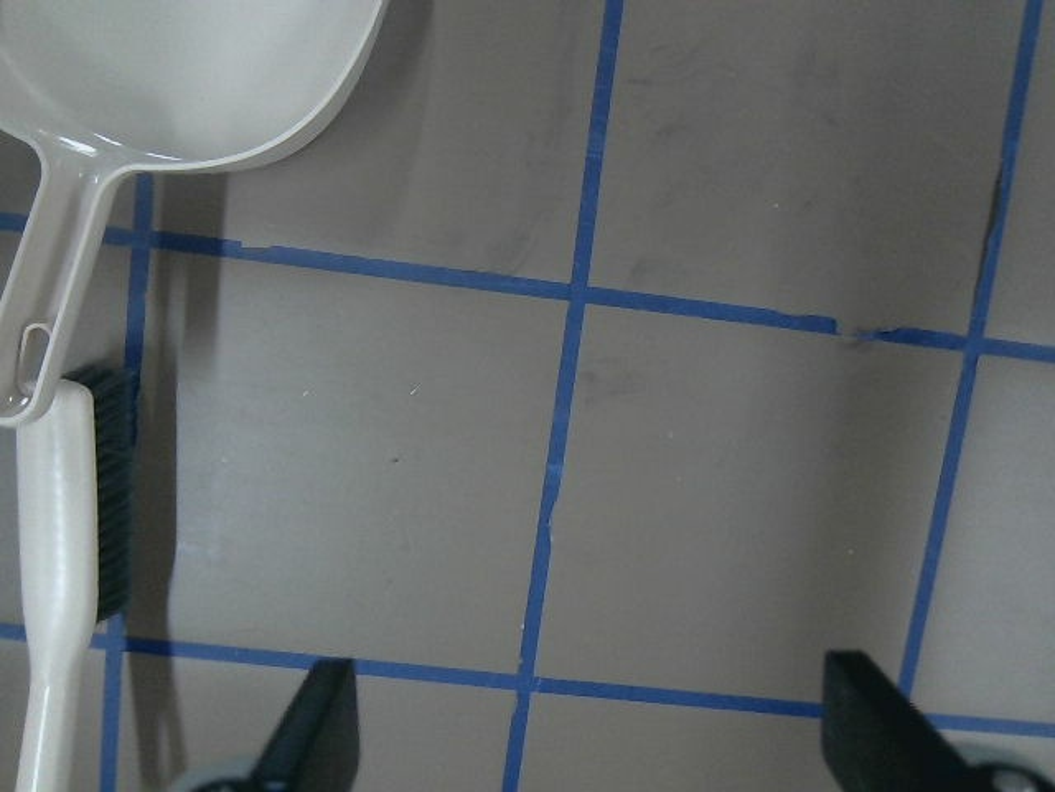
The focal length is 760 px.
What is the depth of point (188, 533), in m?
0.443
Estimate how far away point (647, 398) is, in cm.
44.5
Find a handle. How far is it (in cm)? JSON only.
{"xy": [56, 444], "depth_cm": 38.4}
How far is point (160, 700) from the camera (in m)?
0.456
